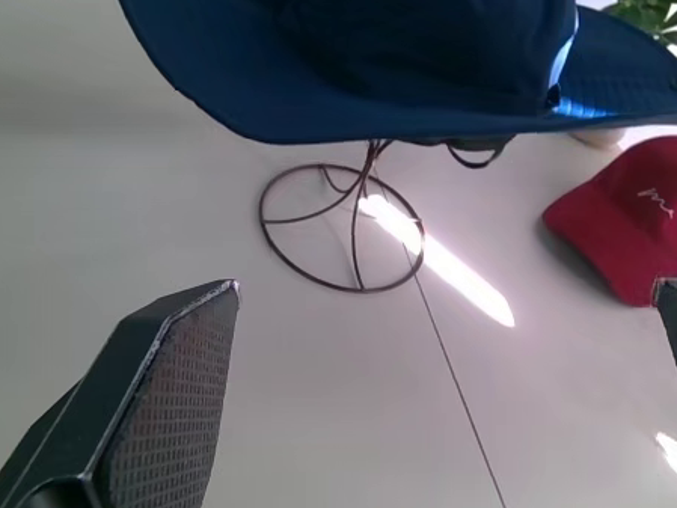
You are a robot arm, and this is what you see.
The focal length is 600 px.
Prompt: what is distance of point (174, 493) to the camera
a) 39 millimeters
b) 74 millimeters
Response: b

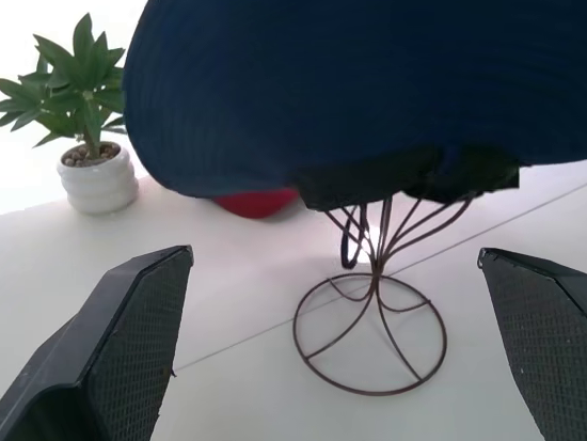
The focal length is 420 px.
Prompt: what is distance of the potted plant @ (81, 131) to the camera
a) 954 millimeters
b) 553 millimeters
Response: b

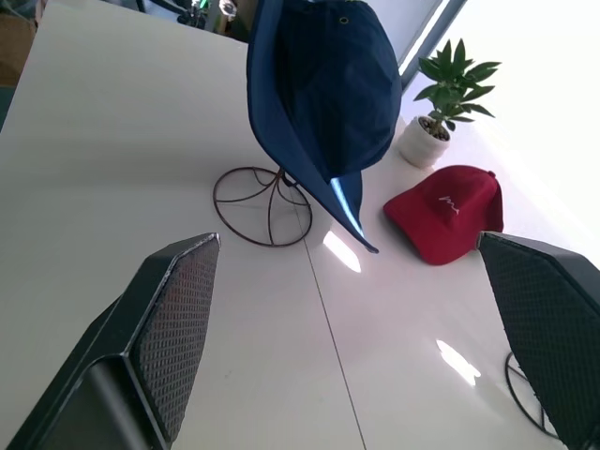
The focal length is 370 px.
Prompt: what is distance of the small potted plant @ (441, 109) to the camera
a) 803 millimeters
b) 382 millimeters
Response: a

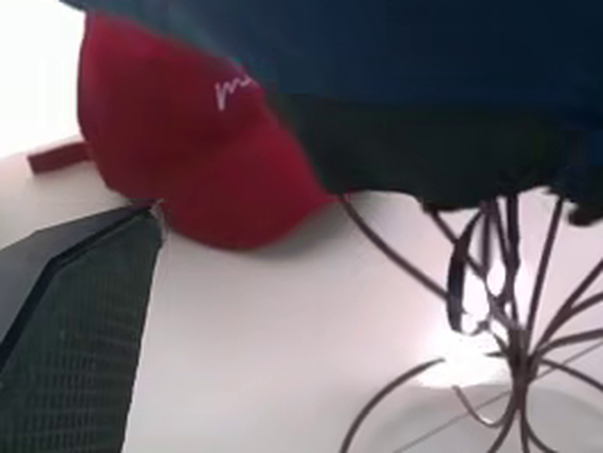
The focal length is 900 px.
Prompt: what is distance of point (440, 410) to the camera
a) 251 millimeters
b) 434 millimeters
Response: b

